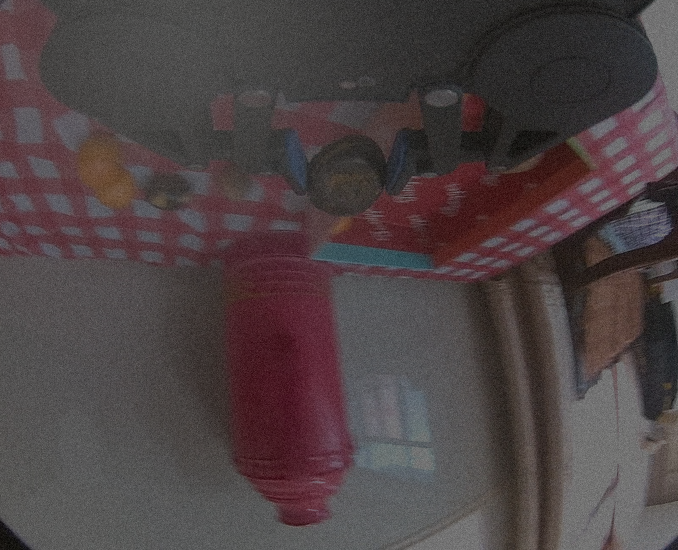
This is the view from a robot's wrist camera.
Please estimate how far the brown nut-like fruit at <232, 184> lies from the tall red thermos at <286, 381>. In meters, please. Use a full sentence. The actual distance between the brown nut-like fruit at <232, 184> and the tall red thermos at <286, 381> is close to 0.19 m.
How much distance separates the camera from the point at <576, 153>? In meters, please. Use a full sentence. The estimated depth of the point at <576, 153> from the camera is 0.21 m.
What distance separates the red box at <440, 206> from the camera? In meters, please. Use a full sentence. The estimated depth of the red box at <440, 206> from the camera is 0.35 m.
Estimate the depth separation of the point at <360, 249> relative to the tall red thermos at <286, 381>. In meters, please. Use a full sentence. The difference in camera distance, the point at <360, 249> minus the tall red thermos at <286, 381>, is 0.05 m.
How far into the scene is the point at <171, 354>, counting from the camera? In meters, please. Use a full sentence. The camera is separated from the point at <171, 354> by 0.38 m.
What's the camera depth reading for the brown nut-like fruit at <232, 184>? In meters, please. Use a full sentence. The camera's distance to the brown nut-like fruit at <232, 184> comes out to 0.24 m.
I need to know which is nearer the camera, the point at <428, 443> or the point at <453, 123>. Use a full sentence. Of the two, the point at <428, 443> and the point at <453, 123>, the one nearest the camera is the point at <453, 123>.
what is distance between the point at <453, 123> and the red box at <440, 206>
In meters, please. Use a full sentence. The direct distance between the point at <453, 123> and the red box at <440, 206> works out to 0.30 m.
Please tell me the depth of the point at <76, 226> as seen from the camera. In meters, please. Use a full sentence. The camera sees the point at <76, 226> at a depth of 0.27 m.
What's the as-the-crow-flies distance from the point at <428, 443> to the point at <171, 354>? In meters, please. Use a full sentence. distance from the point at <428, 443> to the point at <171, 354> is roughly 0.48 m
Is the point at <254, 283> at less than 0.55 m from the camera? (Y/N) Y
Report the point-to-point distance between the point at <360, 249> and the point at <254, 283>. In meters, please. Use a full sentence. A straight line from the point at <360, 249> to the point at <254, 283> would be 0.12 m long.
